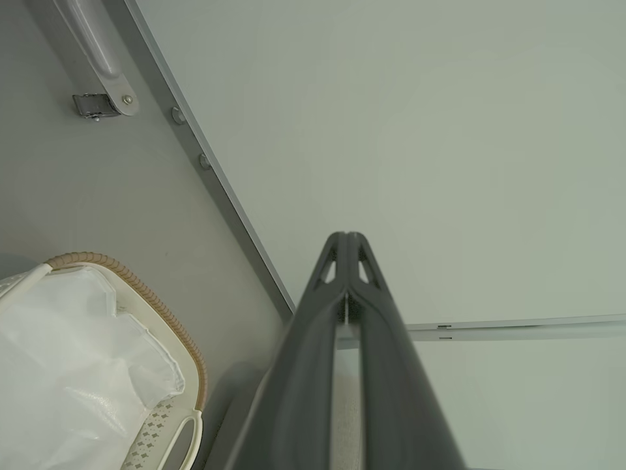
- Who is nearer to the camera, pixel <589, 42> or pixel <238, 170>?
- pixel <589, 42>
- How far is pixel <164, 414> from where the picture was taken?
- ~47.6cm
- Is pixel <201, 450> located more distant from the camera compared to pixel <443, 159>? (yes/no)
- yes
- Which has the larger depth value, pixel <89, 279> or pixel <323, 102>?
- pixel <323, 102>
